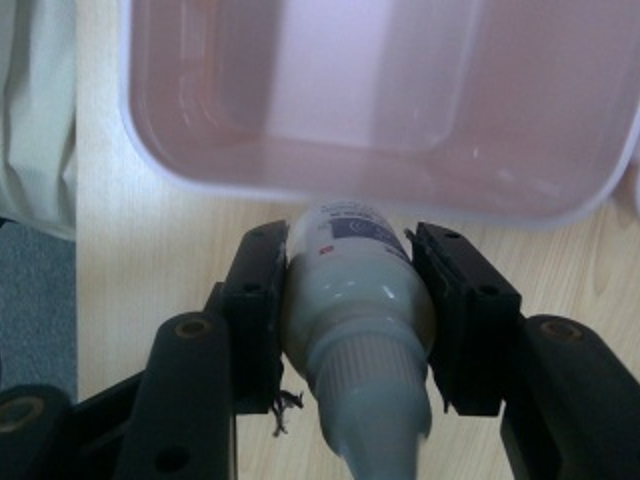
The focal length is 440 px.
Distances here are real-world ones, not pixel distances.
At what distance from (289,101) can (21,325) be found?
97.1cm

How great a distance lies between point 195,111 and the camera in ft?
0.78

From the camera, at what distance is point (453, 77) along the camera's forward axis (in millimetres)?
250

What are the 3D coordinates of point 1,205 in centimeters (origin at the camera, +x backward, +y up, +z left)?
(-32.2, 2.7, 24.4)

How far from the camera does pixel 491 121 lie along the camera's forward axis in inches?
10.25

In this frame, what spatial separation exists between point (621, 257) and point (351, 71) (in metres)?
0.22

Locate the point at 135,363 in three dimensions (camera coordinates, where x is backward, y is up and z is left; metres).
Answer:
(-0.294, -0.085, 0.127)

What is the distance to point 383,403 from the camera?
6.3 centimetres

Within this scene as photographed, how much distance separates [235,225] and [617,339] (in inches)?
11.37

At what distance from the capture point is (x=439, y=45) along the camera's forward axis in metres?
0.24

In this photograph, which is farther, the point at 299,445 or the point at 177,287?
the point at 299,445

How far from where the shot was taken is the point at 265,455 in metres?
0.33

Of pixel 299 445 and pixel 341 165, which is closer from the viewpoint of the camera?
pixel 341 165

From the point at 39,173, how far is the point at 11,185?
2.6 cm

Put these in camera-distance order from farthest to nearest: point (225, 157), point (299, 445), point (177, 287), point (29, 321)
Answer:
1. point (29, 321)
2. point (299, 445)
3. point (177, 287)
4. point (225, 157)

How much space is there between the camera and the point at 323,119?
252 mm

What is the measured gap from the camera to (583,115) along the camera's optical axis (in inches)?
10.32
